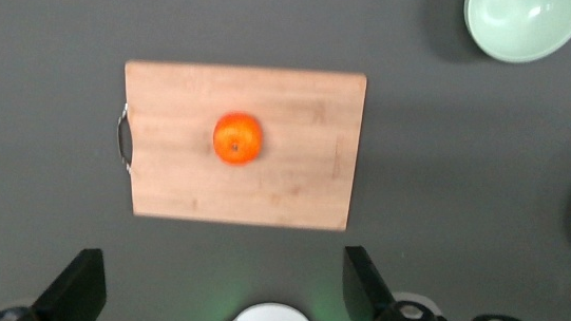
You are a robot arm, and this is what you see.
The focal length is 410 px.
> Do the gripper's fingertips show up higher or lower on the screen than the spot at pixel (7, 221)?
The gripper's fingertips are lower in the image.
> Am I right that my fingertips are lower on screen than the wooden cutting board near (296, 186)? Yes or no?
Yes.
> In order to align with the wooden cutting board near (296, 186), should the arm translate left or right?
Going by the photo, right.
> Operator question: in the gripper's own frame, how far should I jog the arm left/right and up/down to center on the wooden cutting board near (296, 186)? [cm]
You'd move 7.6 centimeters to the right and 7.5 centimeters down.
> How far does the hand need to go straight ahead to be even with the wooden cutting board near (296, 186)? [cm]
About 43.5 centimeters, forward only.
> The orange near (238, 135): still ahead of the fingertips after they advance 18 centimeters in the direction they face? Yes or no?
Yes.
